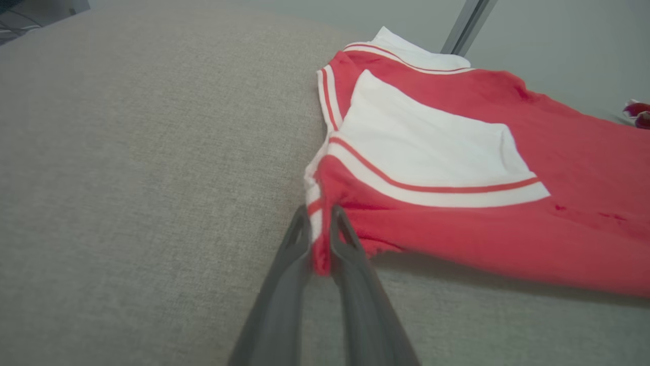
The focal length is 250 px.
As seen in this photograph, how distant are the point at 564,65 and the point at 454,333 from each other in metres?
0.882

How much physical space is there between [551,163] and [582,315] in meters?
0.109

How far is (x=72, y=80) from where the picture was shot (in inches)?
6.43

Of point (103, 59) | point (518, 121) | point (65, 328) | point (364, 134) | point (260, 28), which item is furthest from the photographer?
point (260, 28)

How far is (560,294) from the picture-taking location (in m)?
0.133

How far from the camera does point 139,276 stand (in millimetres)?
100

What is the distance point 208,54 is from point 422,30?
0.586 metres

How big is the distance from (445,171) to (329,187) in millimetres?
83

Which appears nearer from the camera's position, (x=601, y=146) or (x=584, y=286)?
(x=584, y=286)

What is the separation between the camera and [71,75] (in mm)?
167

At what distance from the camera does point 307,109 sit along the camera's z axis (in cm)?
18.5

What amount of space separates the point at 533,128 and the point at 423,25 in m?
0.522

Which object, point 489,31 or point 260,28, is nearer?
point 260,28

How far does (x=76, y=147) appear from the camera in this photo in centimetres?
13.0

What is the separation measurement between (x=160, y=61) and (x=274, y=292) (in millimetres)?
220

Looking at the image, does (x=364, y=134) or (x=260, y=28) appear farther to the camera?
(x=260, y=28)

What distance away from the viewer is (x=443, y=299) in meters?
0.117

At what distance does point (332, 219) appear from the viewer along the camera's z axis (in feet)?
0.305

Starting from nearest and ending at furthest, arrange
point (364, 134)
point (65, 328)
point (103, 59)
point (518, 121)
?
point (65, 328) → point (364, 134) → point (103, 59) → point (518, 121)

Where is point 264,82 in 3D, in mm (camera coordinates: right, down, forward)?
(-49, -90, 196)

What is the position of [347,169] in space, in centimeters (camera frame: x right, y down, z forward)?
(1.1, -1.2, 12.0)

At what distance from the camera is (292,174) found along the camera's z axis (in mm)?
145

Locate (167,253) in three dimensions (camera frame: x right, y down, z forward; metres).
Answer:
(-0.069, 0.026, 0.107)
